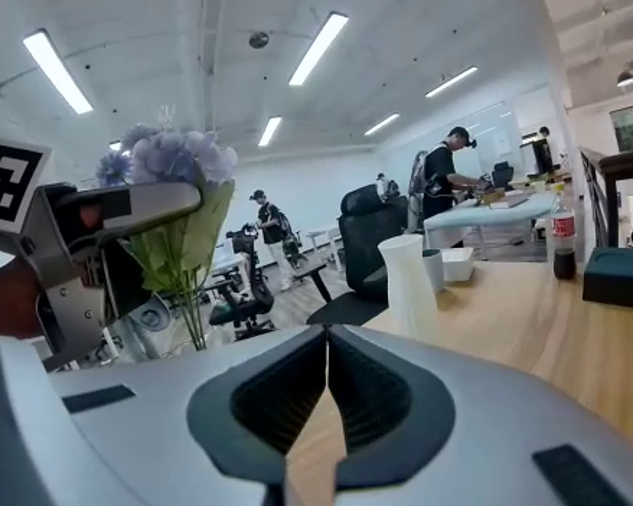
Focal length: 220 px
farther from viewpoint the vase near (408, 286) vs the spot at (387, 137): spot at (387, 137)
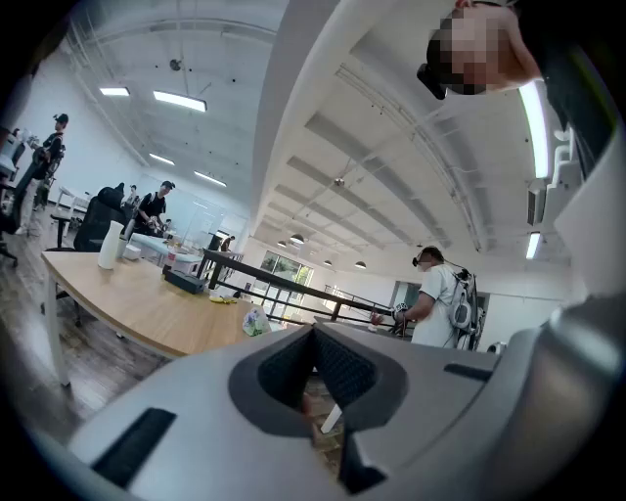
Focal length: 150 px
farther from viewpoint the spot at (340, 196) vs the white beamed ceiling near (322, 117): spot at (340, 196)
